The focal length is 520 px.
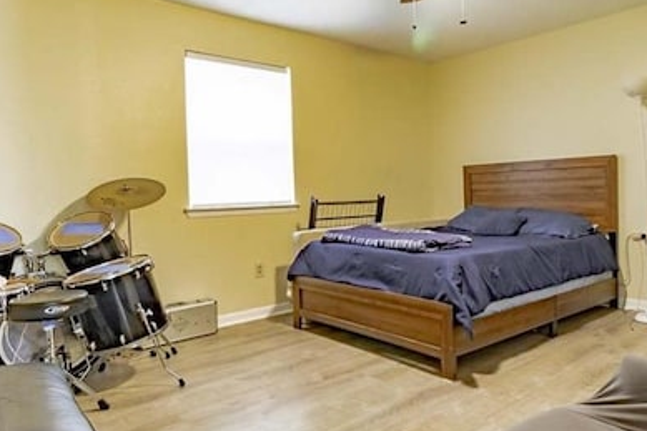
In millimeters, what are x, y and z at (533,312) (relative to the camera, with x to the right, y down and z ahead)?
(1413, 650, 3313)

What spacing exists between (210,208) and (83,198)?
90 centimetres

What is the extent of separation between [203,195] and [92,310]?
5.24ft

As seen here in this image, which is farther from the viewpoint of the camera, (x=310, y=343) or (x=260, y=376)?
(x=310, y=343)

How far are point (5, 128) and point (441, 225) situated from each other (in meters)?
3.68

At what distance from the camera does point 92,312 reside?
9.49ft

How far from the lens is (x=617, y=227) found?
4.13 metres

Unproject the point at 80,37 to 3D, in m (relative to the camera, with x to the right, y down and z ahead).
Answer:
(-1.61, -1.20, 3.72)

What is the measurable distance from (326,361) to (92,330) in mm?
1320

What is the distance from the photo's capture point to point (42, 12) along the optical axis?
3.59 metres

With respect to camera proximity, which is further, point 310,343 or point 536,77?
point 536,77

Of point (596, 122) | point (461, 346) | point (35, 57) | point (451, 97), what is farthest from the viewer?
point (451, 97)

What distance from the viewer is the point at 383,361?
10.6ft

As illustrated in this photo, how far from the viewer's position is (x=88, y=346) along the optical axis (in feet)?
9.59

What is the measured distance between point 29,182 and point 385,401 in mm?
2647

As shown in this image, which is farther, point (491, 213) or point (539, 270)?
point (491, 213)

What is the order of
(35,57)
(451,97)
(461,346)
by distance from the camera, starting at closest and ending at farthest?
(461,346), (35,57), (451,97)

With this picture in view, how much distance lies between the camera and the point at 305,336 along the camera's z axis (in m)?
3.88

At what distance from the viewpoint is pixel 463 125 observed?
5473 millimetres

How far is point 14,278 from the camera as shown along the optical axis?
3.17m

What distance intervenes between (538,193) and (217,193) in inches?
115

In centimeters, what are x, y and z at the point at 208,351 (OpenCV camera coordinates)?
(-76, 92, 365)

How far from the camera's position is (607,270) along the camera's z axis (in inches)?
157
